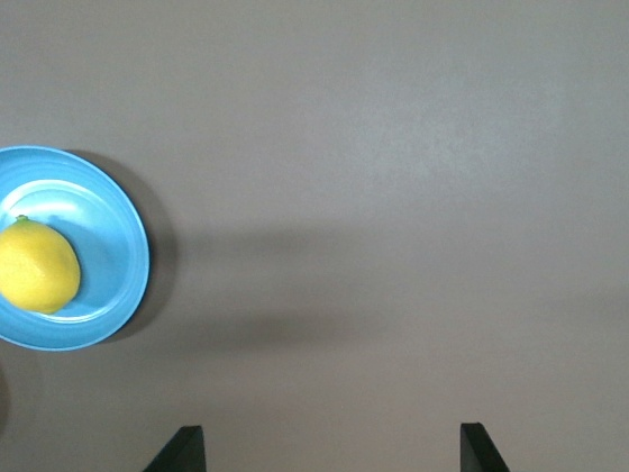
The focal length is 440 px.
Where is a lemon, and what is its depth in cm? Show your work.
Position in the image: (37, 265)
Edge pixels: (40, 224), (40, 312)
Size in the image = 312 − 224 = 88 px
True size ≈ 8.2 cm
Distance = focal length × true size ÷ size in the image = 440 × 8.2 ÷ 88 = 41.0 cm
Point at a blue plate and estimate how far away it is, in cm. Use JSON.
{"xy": [112, 232], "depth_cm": 42.5}
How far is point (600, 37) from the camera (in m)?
0.42
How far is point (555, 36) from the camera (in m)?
0.41
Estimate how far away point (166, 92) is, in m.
0.41
